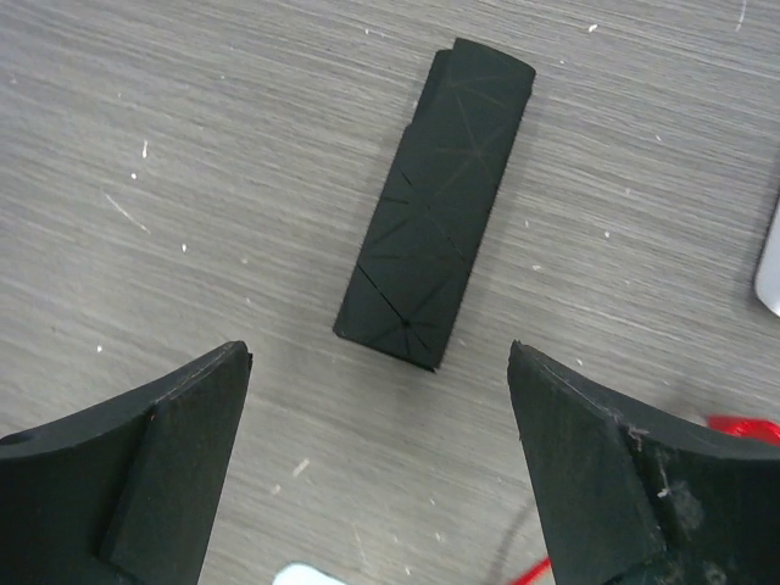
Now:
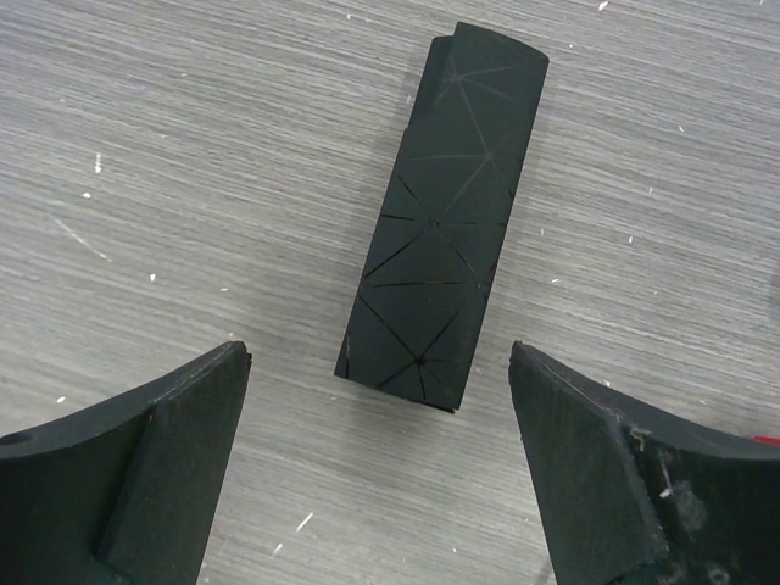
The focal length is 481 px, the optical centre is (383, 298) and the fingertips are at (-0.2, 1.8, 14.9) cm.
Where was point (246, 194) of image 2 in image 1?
[269, 180]
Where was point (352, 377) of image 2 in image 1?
[347, 336]
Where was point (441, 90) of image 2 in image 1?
[438, 95]
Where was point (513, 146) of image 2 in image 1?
[499, 145]
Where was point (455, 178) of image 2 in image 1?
[446, 169]
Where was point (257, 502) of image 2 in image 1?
[261, 448]
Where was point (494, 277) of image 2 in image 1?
[477, 257]
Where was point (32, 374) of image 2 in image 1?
[77, 326]
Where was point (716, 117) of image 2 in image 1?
[690, 129]
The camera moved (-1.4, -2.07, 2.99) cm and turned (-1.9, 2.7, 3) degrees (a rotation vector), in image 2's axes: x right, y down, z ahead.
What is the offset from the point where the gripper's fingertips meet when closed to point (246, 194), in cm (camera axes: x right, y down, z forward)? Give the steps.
In image 1: (269, 180)
Lens distortion: small
Without the rotation = (269, 180) rotated by (1.9, -2.7, -3) degrees = (237, 168)
Disparity in y = 168 - 194 = -26 px
Pixels from centre = 168 - 298 = -130 px
Depth = (focal length · move down - pixels from centre · move ahead) / disparity = (481 · (-2.07) - (-130) · 2.99) / (-26) = (-995.67 - (-388.7)) / (-26) = -606.97 / (-26) = 23.3 cm
Right of the camera = (x - centre x) · depth / focal length = (246 - 383) · 23.3 / 481 = -6.6 cm
Down from the camera = (y - centre y) · depth / focal length = (194 - 298) · 23.3 / 481 = -5.0 cm
From the fingertips = (right, down, depth) - fingertips = (-6.6, -5.0, 23.3) - (-0.2, 1.8, 14.9) = (-6.4, -6.8, 8.4) cm
Between the fingers? no
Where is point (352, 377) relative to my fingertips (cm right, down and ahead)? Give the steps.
In image 1: (347, 336)
Lens distortion: small
Without the rotation = (347, 336) rotated by (1.9, -2.7, -3) degrees = (326, 323)
Disparity in y = 323 - 377 = -54 px
Pixels from centre = 323 - 298 = 25 px
Depth = (focal length · move down - pixels from centre · move ahead) / disparity = (481 · (-2.07) - 25 · 2.99) / (-54) = (-995.67 - 74.75) / (-54) = -1070.42 / (-54) = 19.8 cm
Right of the camera = (x - centre x) · depth / focal length = (352 - 383) · 19.8 / 481 = -1.3 cm
Down from the camera = (y - centre y) · depth / focal length = (377 - 298) · 19.8 / 481 = 3.3 cm
From the fingertips = (right, down, depth) - fingertips = (-1.3, 3.3, 19.8) - (-0.2, 1.8, 14.9) = (-1.1, 1.5, 4.9) cm
Between the fingers? no
